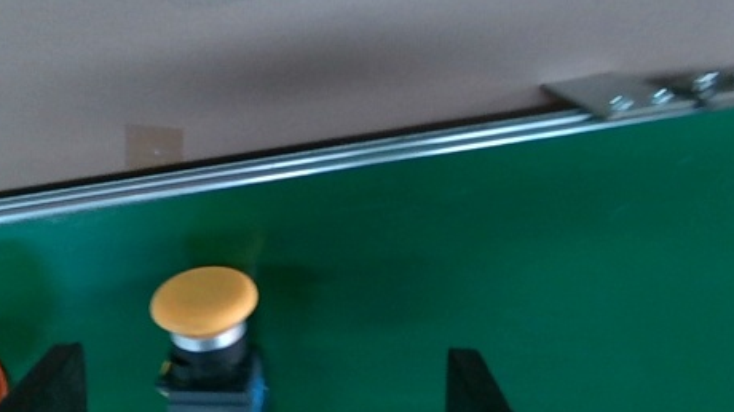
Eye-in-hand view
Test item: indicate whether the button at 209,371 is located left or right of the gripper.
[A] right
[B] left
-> B
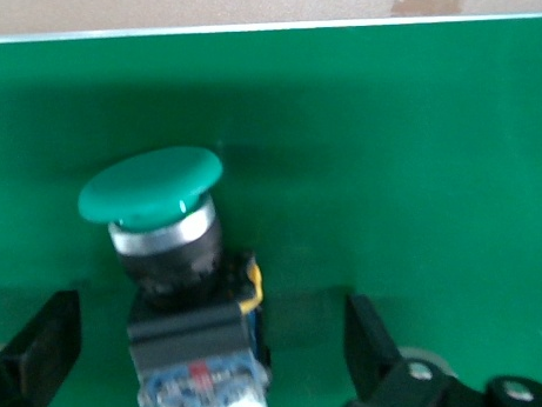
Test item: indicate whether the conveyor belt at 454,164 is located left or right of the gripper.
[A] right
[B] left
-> A
